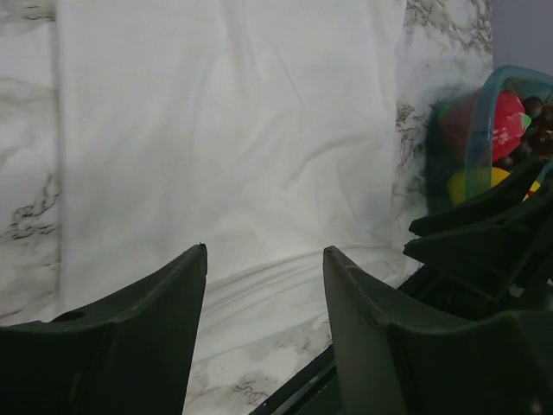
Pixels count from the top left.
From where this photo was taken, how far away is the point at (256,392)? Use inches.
10.9 in
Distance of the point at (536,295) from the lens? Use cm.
26.1 cm
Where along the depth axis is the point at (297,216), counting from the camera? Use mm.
292 mm
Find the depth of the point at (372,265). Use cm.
37.8 cm
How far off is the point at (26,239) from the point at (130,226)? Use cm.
5.1 cm
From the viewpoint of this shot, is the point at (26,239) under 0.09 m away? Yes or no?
No
